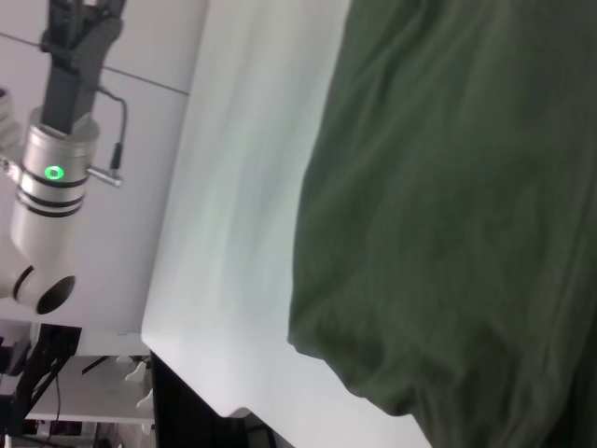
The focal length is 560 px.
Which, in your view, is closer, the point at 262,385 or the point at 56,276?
the point at 262,385

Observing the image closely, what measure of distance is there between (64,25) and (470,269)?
1.167ft

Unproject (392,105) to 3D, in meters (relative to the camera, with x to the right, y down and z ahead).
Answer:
(0.049, -0.067, 0.312)

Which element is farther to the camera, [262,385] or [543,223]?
[262,385]

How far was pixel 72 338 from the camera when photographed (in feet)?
5.884

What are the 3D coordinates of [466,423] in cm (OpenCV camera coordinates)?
(6.7, 8.1, 23.6)

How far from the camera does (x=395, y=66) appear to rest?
0.313 m

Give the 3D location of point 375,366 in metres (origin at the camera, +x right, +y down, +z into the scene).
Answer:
(0.038, 0.074, 0.303)

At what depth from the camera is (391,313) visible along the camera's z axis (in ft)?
0.984

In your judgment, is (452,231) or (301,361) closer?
(452,231)

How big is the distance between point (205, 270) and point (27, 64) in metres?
0.455

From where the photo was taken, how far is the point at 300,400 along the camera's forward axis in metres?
0.411

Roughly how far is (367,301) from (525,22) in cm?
16.3

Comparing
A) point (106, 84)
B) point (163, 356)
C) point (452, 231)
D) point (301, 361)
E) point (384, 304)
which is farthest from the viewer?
point (106, 84)

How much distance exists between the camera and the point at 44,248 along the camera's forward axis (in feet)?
1.776

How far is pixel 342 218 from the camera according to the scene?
352 mm

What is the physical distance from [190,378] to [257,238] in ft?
0.641

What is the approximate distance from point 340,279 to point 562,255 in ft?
0.502

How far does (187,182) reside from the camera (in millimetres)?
830

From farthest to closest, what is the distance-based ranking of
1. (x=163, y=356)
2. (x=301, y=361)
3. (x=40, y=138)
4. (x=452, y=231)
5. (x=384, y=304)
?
(x=163, y=356), (x=40, y=138), (x=301, y=361), (x=384, y=304), (x=452, y=231)

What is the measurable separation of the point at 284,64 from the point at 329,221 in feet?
0.909

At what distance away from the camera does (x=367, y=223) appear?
0.337m

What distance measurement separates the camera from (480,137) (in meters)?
0.258
